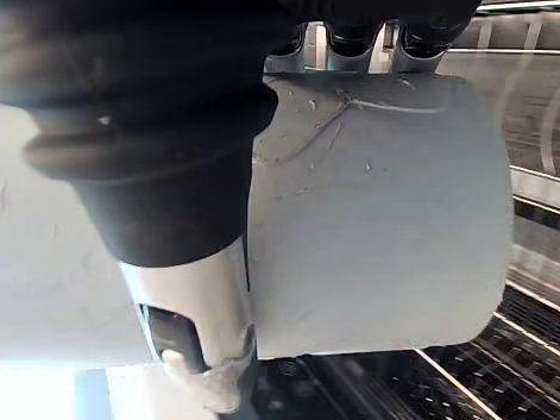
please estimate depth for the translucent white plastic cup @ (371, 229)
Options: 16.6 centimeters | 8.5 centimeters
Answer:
8.5 centimeters
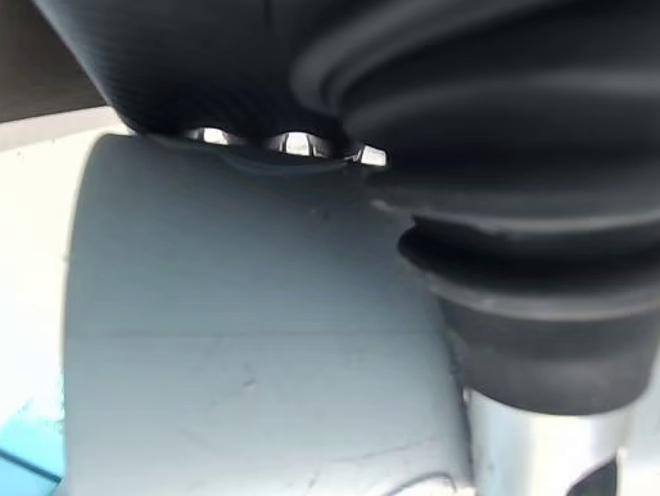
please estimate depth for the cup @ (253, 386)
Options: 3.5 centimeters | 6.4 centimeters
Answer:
6.4 centimeters
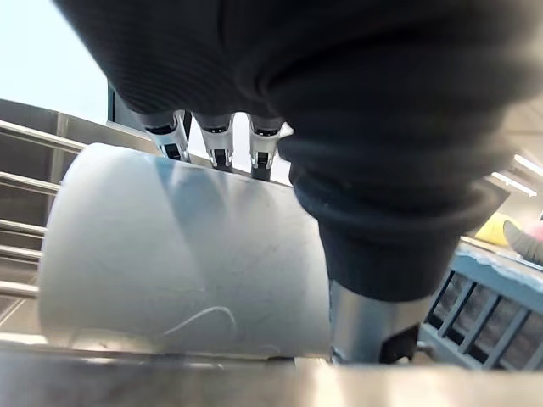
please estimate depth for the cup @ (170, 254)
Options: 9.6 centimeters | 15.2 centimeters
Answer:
9.6 centimeters
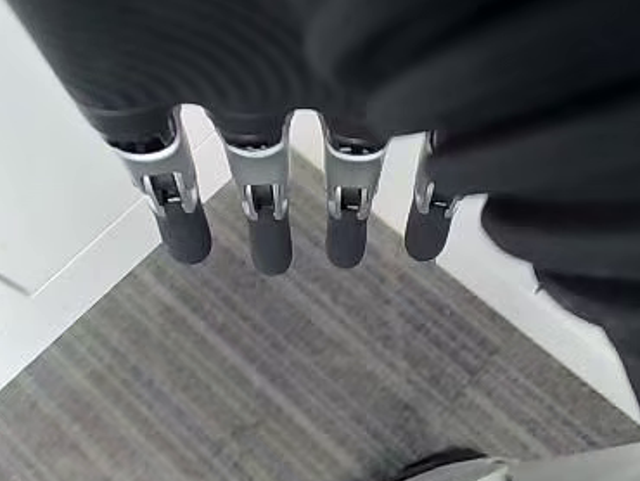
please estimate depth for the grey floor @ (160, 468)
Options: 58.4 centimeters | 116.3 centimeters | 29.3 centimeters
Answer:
58.4 centimeters
